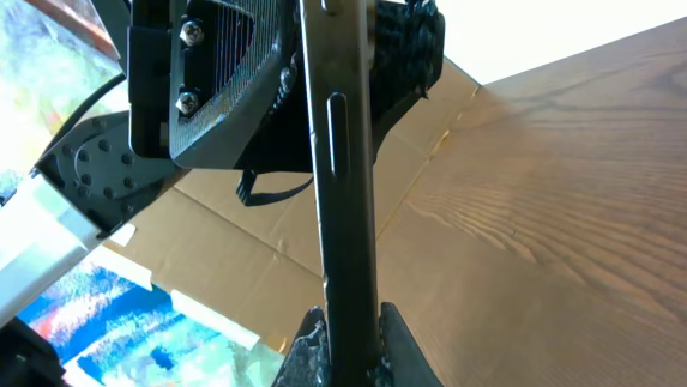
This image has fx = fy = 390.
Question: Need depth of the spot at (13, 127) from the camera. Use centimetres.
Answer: 84.7 cm

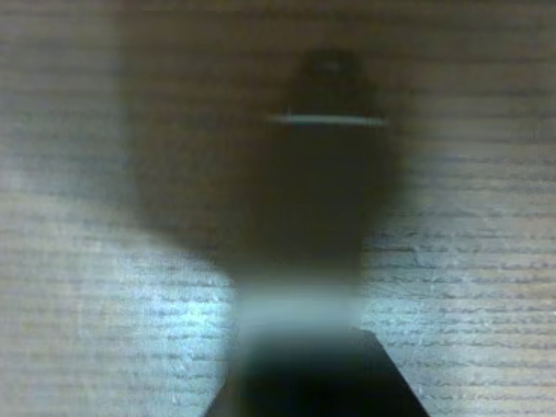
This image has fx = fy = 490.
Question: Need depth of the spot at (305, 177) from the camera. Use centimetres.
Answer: 9.5 cm

